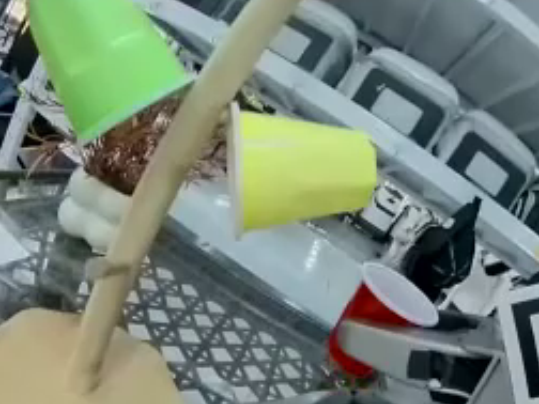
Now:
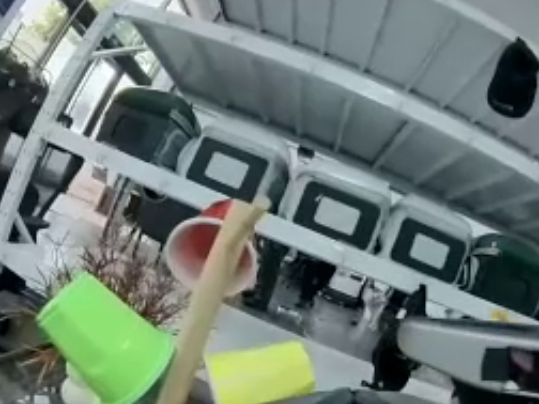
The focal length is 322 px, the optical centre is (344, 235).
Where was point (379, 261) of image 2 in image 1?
[435, 164]
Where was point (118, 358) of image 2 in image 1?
[113, 62]
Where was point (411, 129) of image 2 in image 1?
[497, 34]
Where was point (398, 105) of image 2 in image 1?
[489, 1]
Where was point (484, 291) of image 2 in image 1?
[537, 227]
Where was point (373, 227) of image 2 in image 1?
[433, 130]
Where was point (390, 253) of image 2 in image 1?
[447, 160]
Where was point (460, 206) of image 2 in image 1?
[525, 142]
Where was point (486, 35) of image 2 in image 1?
out of view
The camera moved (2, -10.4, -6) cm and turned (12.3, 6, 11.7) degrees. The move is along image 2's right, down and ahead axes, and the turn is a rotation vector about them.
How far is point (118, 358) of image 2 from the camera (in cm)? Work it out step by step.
Match in image 1: (113, 62)
Lens distortion: too large to triangulate
Estimated depth ~ 17.0 cm
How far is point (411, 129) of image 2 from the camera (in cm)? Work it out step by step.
Match in image 1: (497, 34)
Lens distortion: too large to triangulate
Estimated depth ~ 90.9 cm
